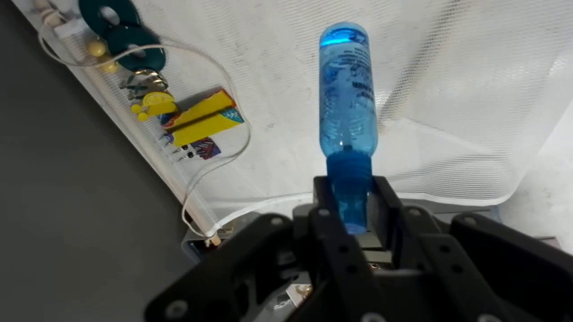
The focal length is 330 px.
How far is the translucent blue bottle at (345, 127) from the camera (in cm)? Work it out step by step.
Physical span ≈ 3.0 cm
Opposite edges: (319, 128), (377, 127)
Span in pixels = √((377 − 319)² + (128 − 127)²) = 58 px
Distance = focal length × physical span ÷ span in pixels = 330 × 3.0 ÷ 58 = 17.1 cm
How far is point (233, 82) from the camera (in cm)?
34.8
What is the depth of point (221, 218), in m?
0.482
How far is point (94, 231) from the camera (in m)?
0.404
